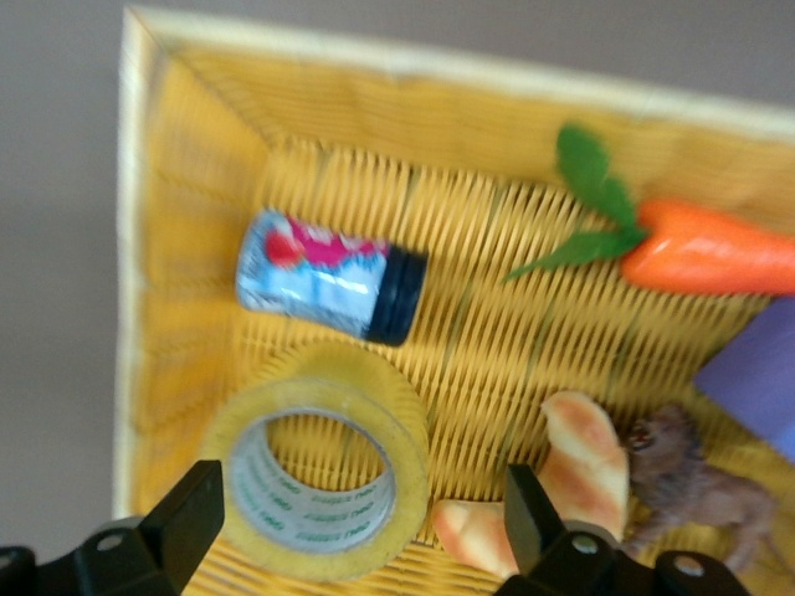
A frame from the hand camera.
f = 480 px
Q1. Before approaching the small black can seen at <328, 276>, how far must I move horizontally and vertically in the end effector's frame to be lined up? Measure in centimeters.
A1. 2.0 cm to the left, 6.5 cm up

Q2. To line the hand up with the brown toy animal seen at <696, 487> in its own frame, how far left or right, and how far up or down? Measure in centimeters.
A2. 15.9 cm to the right, 4.2 cm down

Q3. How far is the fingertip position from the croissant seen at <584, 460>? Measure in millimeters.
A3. 128 mm

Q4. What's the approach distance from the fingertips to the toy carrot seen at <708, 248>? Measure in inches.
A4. 2.0 in

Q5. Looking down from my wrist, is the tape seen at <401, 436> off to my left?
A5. no

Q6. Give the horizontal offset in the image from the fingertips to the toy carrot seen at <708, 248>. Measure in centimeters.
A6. 14.5 cm to the right

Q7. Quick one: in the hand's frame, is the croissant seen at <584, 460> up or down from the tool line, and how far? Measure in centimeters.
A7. 2.9 cm down

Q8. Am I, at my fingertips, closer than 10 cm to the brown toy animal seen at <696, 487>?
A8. no

